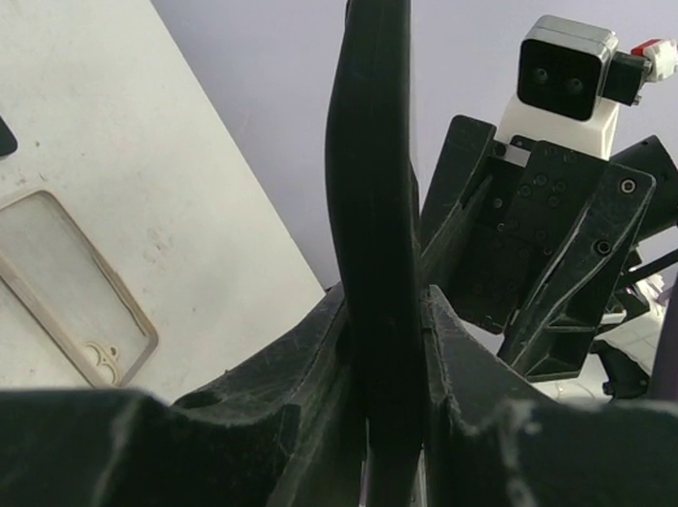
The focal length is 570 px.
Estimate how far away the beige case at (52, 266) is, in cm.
40.0
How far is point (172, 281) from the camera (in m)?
0.512
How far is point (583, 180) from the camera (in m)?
0.270
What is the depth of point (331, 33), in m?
0.731
